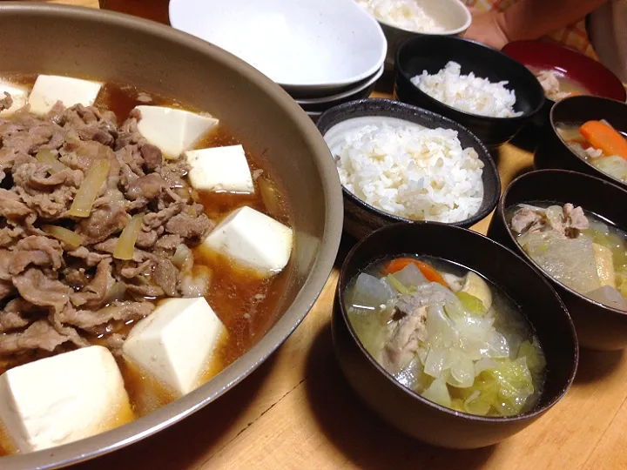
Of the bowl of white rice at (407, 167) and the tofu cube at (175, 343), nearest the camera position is the tofu cube.
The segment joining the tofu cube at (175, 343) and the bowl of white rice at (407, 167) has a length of 0.189 m.
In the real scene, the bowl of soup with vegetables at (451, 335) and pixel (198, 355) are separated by 0.118 m, point to point.
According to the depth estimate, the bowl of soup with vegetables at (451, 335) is 0.339 m from the camera.
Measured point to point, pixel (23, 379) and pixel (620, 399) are 0.295 m apart.
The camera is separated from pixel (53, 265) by 0.333 m.
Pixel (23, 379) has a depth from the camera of 0.292 m.
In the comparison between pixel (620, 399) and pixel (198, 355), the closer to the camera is pixel (198, 355).
